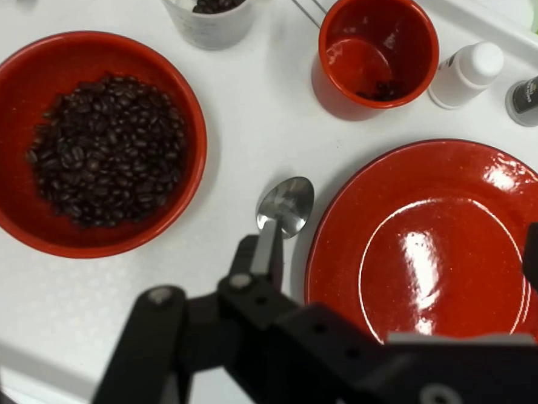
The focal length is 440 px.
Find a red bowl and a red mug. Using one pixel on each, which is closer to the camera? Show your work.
Red bowl: at (68, 59), depth ≈ 33.0 cm
Red mug: at (378, 43), depth ≈ 38.9 cm
Depths: 33.0 < 38.9
Closer: red bowl
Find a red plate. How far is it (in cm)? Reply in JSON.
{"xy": [415, 263], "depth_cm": 39.9}
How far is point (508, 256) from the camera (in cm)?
41.3
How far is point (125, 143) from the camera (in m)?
0.35
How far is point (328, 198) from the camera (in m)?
0.40
